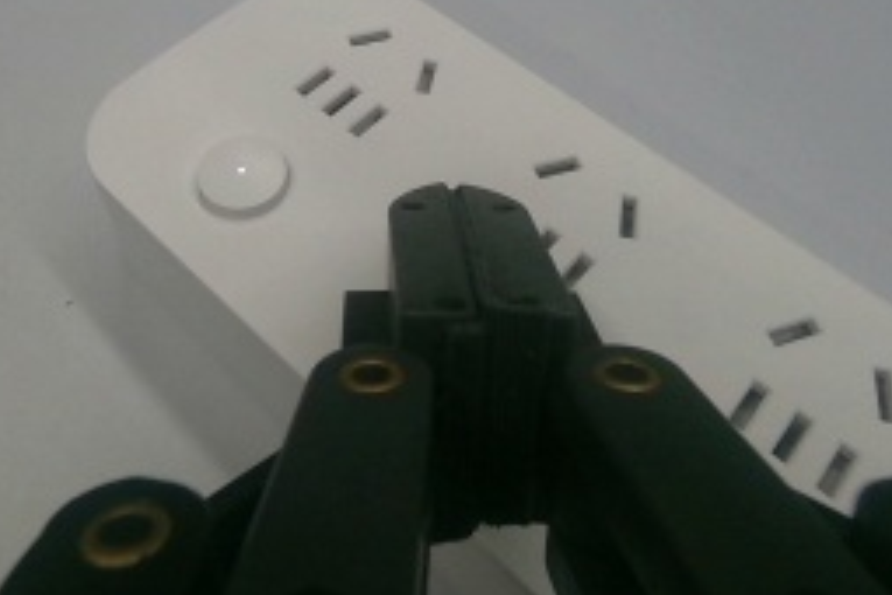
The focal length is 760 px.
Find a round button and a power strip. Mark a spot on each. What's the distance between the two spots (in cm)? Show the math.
Round button: at (243, 173), depth ≈ 12.4 cm
Power strip: at (676, 260), depth ≈ 11.8 cm
Difference across the image ≈ 7.0 cm
Depth difference = 12.4 - 11.8 = 0.6 cm
Straight-line distance = √(difference across the image² + depth difference²) = √(7.0² + 0.6²) = 7.0 cm
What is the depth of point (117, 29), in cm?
18.5
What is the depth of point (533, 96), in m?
0.14
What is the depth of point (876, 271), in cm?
15.3
